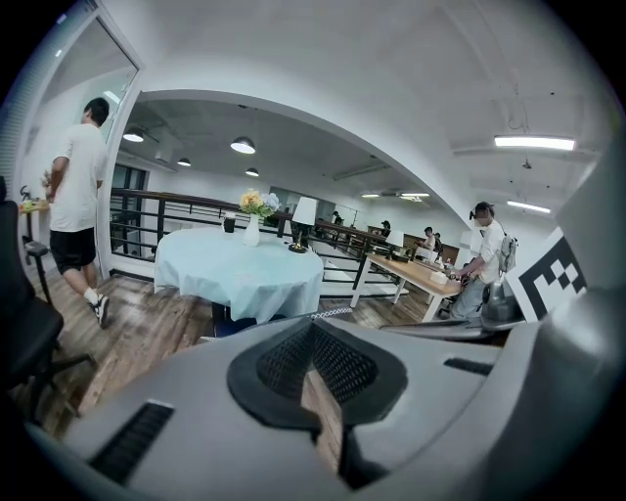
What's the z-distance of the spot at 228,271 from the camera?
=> ~1.7 feet
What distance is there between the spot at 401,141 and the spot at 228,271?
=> ~9.1 feet
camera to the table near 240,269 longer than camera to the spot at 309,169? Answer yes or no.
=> no
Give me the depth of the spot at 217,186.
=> ~15.6 feet
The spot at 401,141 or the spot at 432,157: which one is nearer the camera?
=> the spot at 401,141
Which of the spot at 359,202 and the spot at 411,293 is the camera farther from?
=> the spot at 359,202
